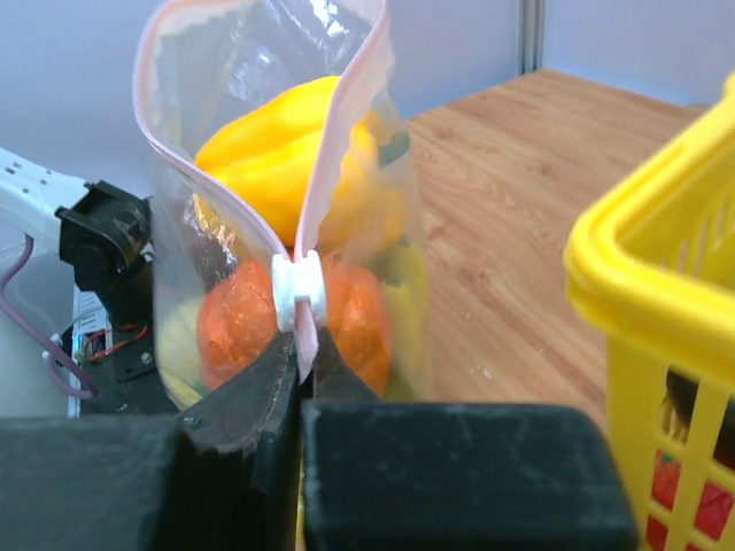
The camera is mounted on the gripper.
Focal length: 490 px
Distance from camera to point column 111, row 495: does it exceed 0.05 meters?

no

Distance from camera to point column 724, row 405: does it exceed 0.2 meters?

no

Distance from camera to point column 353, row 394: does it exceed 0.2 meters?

no

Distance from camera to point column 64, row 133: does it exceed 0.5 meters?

yes

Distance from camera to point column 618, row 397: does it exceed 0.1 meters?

yes

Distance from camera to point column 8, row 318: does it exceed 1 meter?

no

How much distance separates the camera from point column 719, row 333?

0.118 meters

